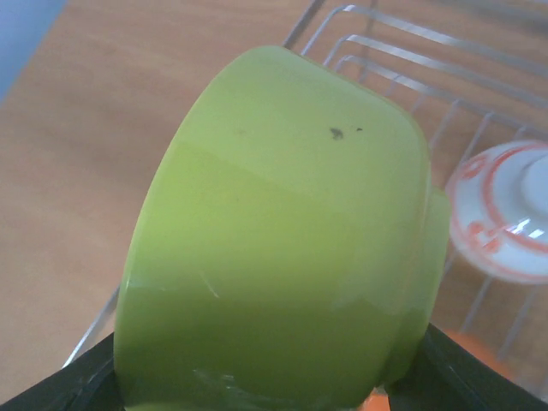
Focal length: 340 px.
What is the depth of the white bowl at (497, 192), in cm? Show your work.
True span ≈ 10.2 cm
Opposite edges: (497, 146), (497, 276)
Span in the image = 276 − 146 = 130 px
Depth = focal length × true span / span in the image = 340 × 10.2 / 130 = 26.7 cm
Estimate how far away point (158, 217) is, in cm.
6.1
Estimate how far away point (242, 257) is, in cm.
6.1
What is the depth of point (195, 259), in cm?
6.0
